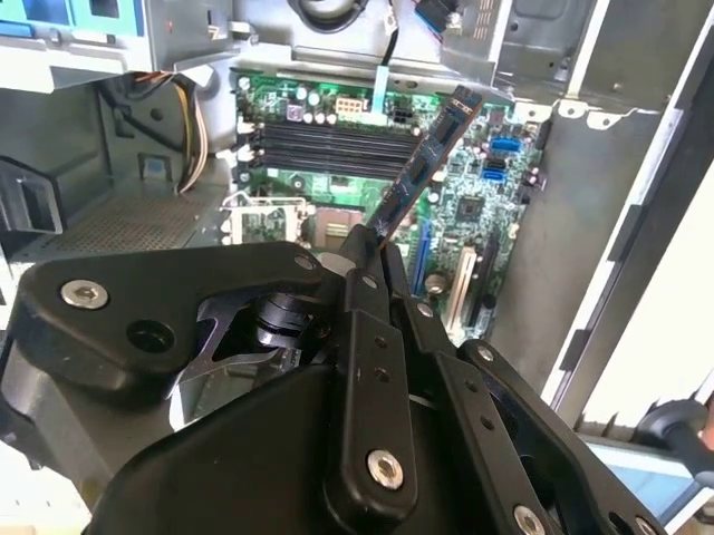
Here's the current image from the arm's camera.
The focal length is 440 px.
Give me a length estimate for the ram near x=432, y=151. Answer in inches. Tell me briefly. Physically, the ram near x=432, y=151 is about 2.2 inches in length.
